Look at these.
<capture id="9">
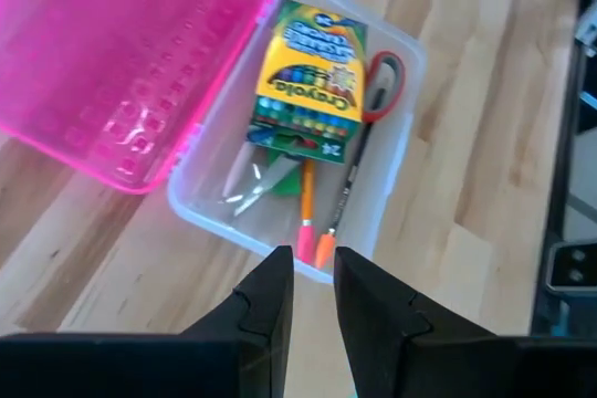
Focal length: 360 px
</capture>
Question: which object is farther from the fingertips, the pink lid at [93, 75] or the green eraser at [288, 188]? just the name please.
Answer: pink lid

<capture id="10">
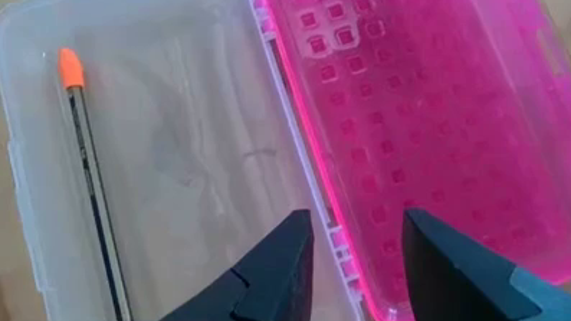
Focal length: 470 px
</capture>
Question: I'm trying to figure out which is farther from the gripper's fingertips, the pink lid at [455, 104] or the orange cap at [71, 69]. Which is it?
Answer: orange cap

